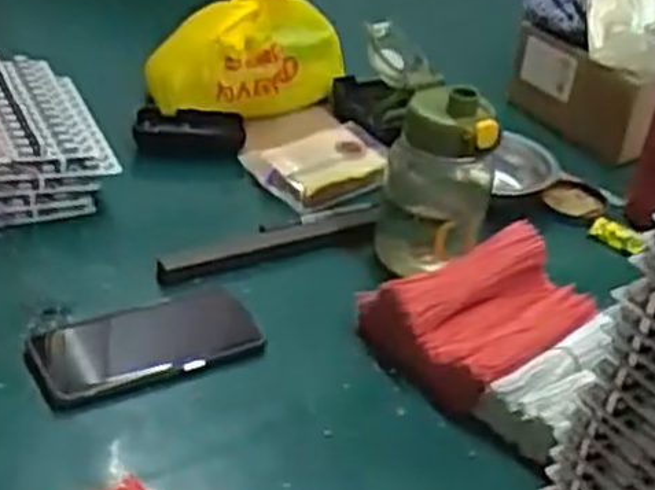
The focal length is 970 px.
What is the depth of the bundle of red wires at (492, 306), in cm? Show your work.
Edge pixels: (378, 358), (541, 235)
Actual size ≈ 15.7 cm
Apparent size = √((541 - 378)² + (358 - 235)²) = 204 px
Distance from the camera = focal length × actual size / apparent size = 970 × 15.7 / 204 = 74.7 cm
